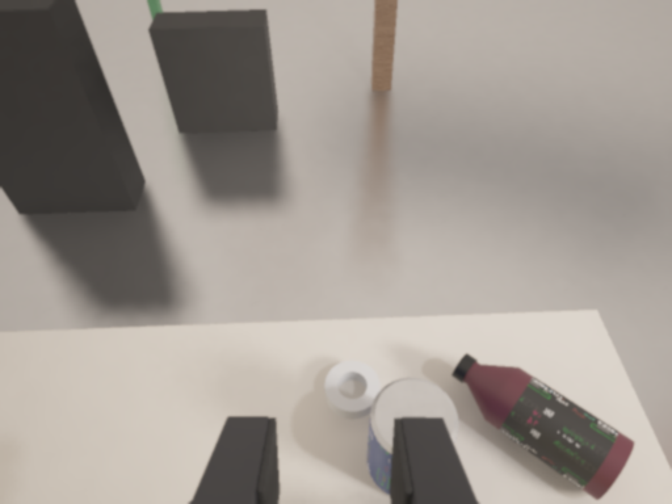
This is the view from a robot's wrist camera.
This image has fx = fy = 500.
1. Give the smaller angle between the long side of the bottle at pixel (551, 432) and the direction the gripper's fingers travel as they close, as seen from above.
41°
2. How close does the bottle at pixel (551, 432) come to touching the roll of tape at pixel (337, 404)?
77 mm
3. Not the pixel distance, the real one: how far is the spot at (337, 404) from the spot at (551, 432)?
206 mm
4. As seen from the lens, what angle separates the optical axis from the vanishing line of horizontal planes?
48°
